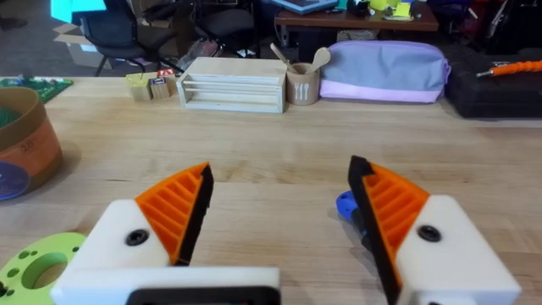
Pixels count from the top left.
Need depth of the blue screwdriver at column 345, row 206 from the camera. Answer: It's 34 centimetres away.
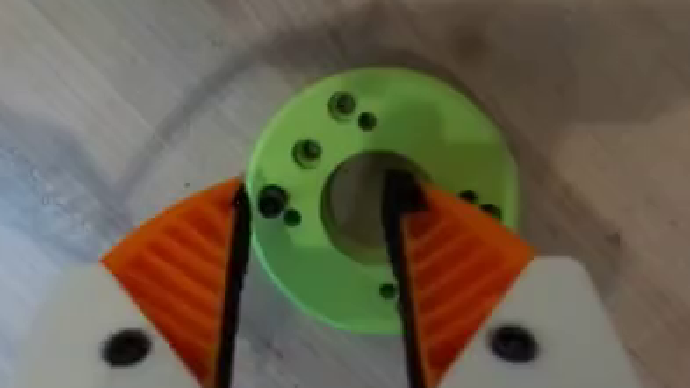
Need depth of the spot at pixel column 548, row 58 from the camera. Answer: It's 22 centimetres away.
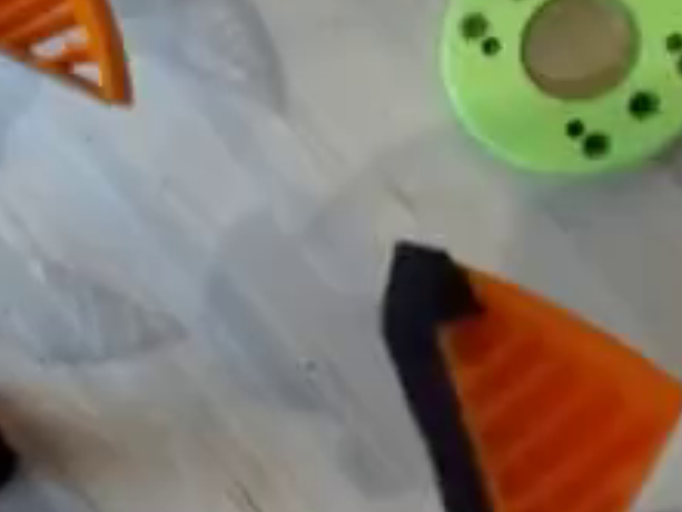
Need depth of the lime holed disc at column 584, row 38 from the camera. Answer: It's 42 centimetres away.
